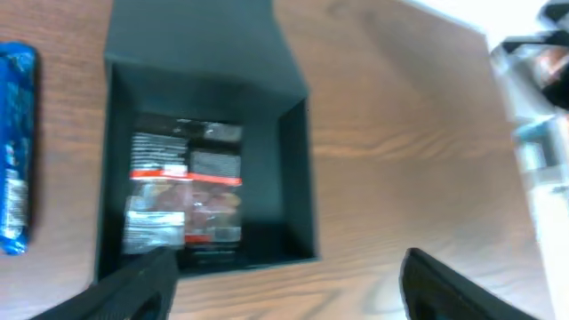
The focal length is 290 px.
The horizontal and vertical correction to target the blue packet at (19, 57) is 241 mm left and 42 mm up.
From the lens, the blue packet at (19, 57) is about 258 mm away.
